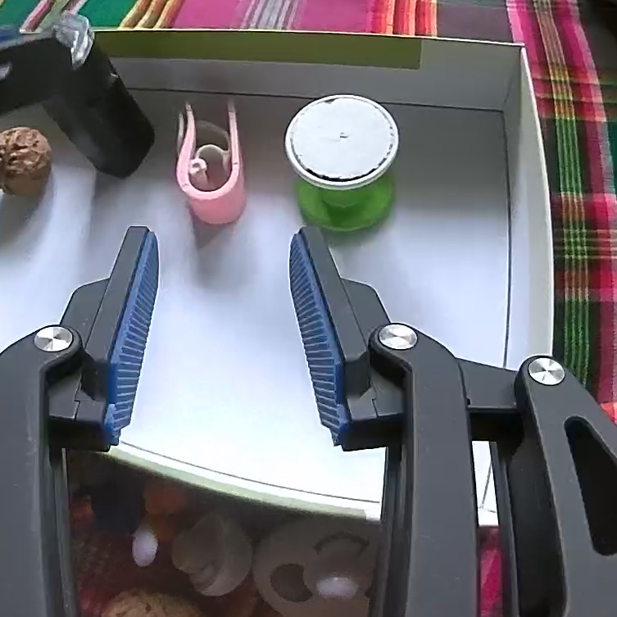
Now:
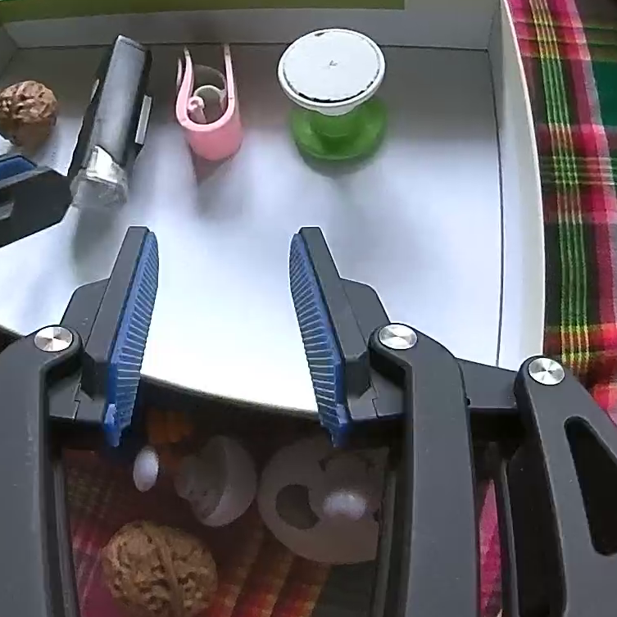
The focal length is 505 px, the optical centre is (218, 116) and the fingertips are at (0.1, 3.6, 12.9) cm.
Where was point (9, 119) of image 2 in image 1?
[2, 170]
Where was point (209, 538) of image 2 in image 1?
[205, 606]
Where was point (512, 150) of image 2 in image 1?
[524, 221]
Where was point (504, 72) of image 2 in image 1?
[520, 141]
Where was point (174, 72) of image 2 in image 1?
[175, 127]
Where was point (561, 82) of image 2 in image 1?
[576, 145]
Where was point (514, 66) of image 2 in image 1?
[532, 134]
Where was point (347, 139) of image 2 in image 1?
[354, 209]
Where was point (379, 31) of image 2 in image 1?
[392, 90]
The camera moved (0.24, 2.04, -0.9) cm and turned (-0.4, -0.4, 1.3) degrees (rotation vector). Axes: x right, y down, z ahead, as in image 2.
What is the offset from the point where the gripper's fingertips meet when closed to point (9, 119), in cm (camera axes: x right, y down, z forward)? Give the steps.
Same point in image 1: (2, 170)
Lens distortion: large, but it has little effect on this depth
With the camera's turn undone = (2, 170) rotated by (0.4, 0.4, -1.3) degrees = (8, 171)
Parallax in y = 171 - 119 = 52 px
Pixels from centre = 171 - 116 = 55 px
Depth = (focal length * move down - pixels from centre * move ahead) / parallax = (505 * 2.04 - 55 * (-0.9)) / 52 = (1030.2 - (-49.5)) / 52 = 1079.7 / 52 = 20.8 cm
Right of the camera ~ -9.2 cm
Down from the camera ~ 0.1 cm
Offset = (right, down, depth) - fingertips = (-9.2, 0.1, 20.8) - (0.1, 3.6, 12.9) = (-9.3, -3.5, 7.9) cm
Is that point where the fingertips would close? no
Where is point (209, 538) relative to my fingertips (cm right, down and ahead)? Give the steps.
Same point in image 1: (205, 606)
Lens distortion: too large to triangulate
Depth by eye ~ 10.4 cm
Right of the camera ~ -0.3 cm
Down from the camera ~ 11.8 cm
Offset = (right, down, depth) - fingertips = (-0.3, 11.8, 10.4) - (0.1, 3.6, 12.9) = (-0.4, 8.2, -2.5) cm
Is that point where the fingertips would close? no
